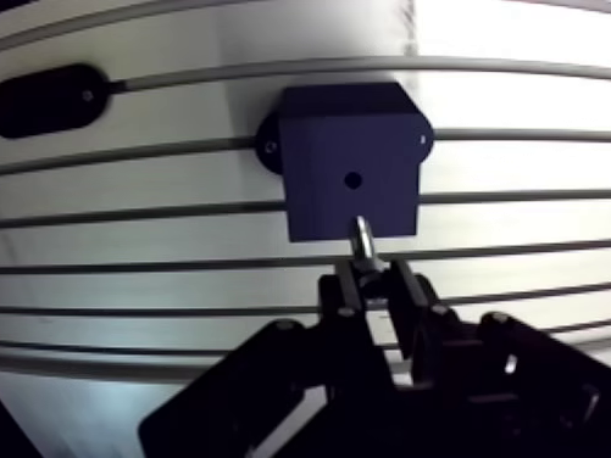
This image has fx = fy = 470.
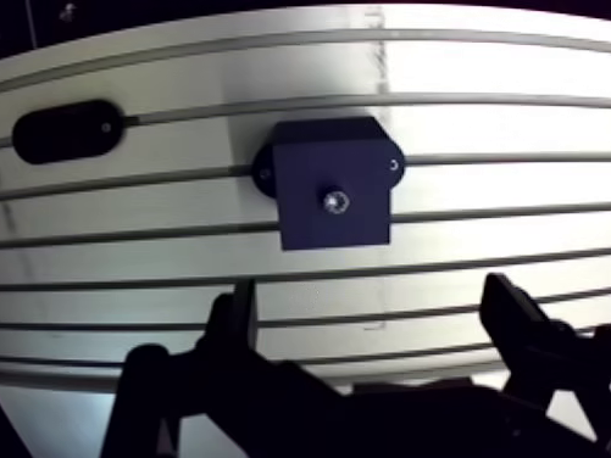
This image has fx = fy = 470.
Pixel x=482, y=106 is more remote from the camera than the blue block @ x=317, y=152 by 5.5 centimeters.
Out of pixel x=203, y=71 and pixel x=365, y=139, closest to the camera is pixel x=365, y=139.
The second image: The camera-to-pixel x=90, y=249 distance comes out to 39.4 centimeters.
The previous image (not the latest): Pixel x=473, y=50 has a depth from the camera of 27.6 centimeters.
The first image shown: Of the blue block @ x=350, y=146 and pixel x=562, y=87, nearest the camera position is the blue block @ x=350, y=146.
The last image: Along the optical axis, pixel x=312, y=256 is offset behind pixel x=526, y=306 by 26.2 centimeters.
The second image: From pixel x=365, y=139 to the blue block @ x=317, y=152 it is 3.1 centimeters.
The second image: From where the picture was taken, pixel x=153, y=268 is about 40.3 centimeters away.
